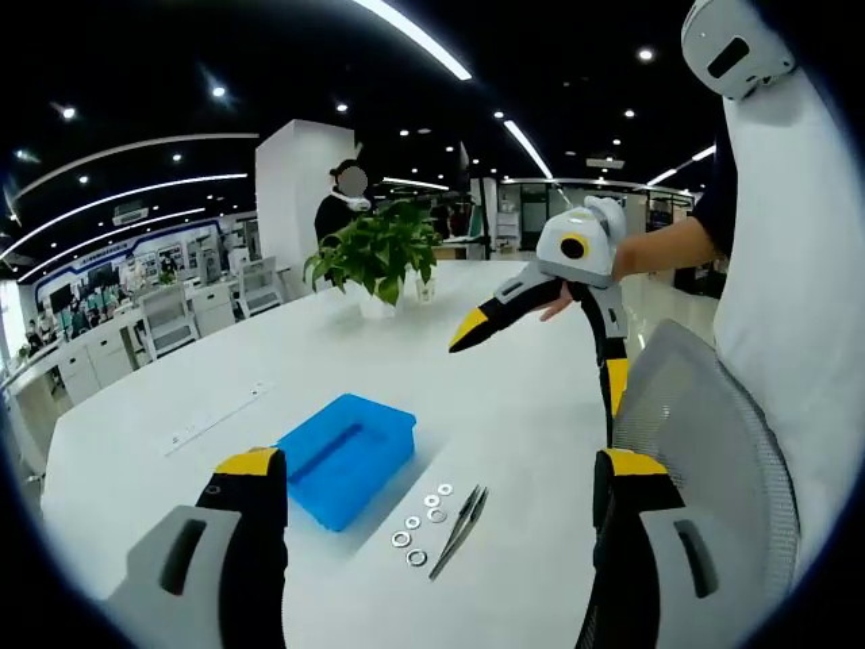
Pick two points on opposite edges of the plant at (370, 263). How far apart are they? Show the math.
Actual span ≈ 31.5 cm
Edge pixels: (337, 286), (430, 224)
Span in the image = √((430 − 337)² + (286 − 224)²) = 112 px
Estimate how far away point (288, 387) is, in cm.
49.0
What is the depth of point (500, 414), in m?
0.40
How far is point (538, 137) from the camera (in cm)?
389.8
